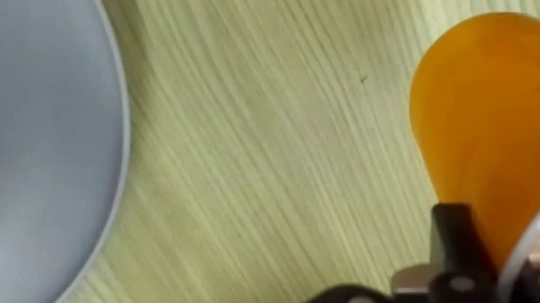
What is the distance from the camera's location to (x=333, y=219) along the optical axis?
13.56 inches

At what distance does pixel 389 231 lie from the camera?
0.35m

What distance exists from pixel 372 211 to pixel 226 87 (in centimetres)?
9.5

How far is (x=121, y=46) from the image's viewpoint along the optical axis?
299 millimetres

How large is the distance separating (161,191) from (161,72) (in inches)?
2.18

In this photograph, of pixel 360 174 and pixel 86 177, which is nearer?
pixel 86 177

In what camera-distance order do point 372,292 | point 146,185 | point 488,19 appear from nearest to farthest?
point 372,292
point 488,19
point 146,185

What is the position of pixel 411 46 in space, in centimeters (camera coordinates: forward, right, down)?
(31.5, 6.2, -4.6)

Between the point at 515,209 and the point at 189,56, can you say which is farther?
the point at 189,56

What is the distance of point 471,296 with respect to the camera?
4.58 inches

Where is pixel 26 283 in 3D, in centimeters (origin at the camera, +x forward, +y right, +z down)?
(32.7, -10.6, 5.8)

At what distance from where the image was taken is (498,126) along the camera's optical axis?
0.16 metres

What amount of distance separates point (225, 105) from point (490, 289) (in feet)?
0.68

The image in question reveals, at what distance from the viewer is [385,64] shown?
0.32 m

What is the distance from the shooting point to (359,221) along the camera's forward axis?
13.67 inches

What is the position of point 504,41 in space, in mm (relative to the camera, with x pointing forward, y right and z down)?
(195, 65, -30)

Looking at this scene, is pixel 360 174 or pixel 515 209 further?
pixel 360 174

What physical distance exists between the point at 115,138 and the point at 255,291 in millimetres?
107

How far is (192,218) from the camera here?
33.4 centimetres

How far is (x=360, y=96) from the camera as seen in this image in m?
0.32

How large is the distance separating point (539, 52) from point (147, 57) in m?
0.17

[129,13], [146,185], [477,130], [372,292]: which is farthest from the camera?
[146,185]

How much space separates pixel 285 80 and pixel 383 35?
0.153 ft
